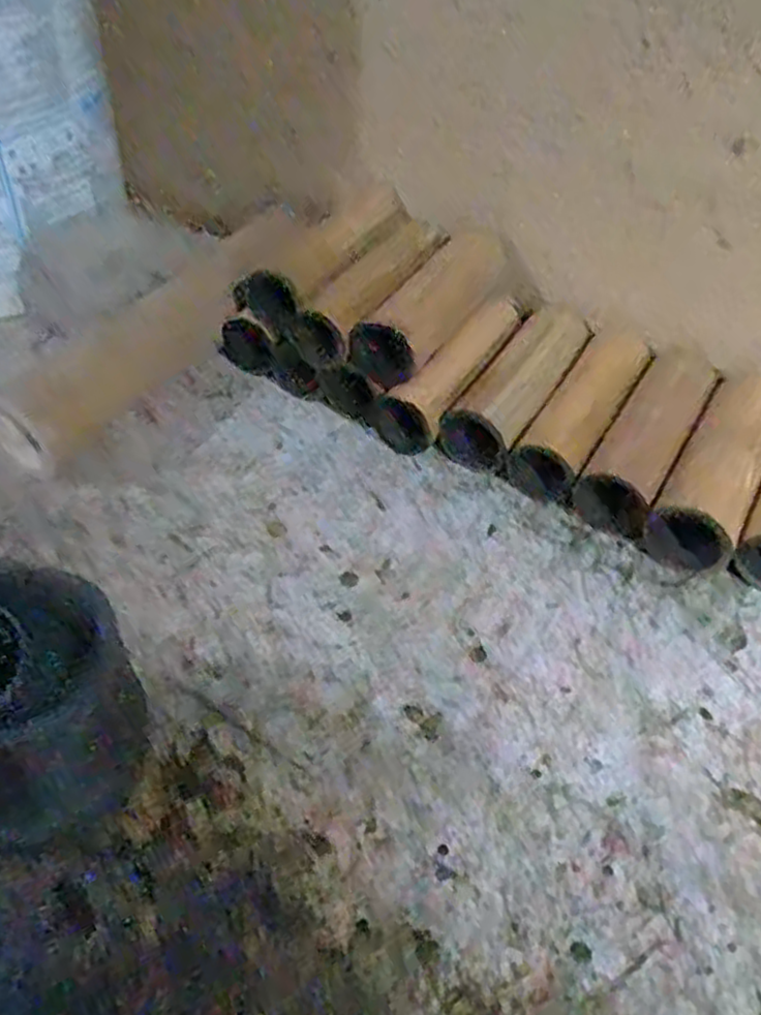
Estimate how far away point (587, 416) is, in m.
0.59
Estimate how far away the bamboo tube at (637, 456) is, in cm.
58.4
